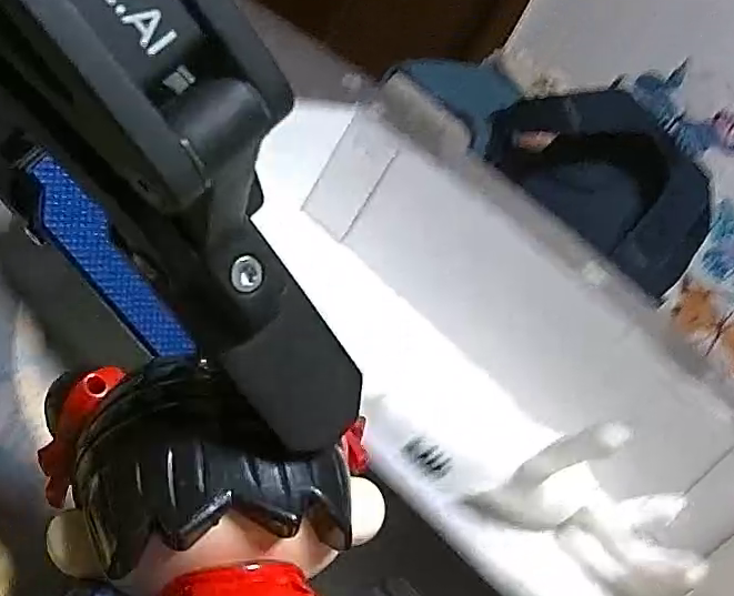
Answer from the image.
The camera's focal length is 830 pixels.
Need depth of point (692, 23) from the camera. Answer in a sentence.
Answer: The distance between the camera and point (692, 23) comes out to 182.8 cm.
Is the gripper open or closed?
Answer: It appears to be open.
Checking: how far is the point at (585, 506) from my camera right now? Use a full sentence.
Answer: The estimated depth of the point at (585, 506) from the camera is 31.1 cm.
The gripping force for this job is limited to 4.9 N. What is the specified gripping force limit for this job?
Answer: The gripping force limit is 4.9 N.
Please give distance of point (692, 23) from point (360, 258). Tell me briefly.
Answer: The Euclidean distance from point (692, 23) to point (360, 258) measures 175.9 cm.
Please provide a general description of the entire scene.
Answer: A black gripper with a blue textured pad extends from the upper left, above a glossy figure with black hair and red accessories. Beyond it lies a large white box-like container with a pale, finger-like object near its lower end. A dark blue item and a surface with a colorful pattern are visible at the upper right.
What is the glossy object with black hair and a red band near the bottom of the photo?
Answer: A toy figure or doll
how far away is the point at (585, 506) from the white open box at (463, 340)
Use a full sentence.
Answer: The vector from the white open box at (463, 340) to the point at (585, 506) has a length of 10.6 cm.
